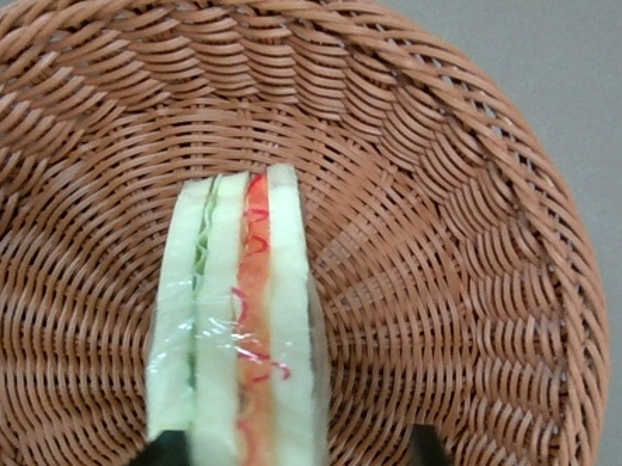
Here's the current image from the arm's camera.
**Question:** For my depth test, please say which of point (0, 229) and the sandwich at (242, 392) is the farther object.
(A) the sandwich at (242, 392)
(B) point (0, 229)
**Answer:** B

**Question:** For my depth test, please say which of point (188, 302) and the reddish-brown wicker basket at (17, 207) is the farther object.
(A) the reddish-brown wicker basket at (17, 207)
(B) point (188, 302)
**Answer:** A

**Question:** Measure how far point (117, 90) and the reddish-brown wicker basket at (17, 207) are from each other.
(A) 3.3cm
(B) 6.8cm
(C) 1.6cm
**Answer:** B

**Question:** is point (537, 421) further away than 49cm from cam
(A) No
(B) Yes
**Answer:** A

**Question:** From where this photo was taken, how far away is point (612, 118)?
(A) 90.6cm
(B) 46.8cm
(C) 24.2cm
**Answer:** C

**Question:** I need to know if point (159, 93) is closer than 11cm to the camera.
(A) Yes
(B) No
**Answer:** B

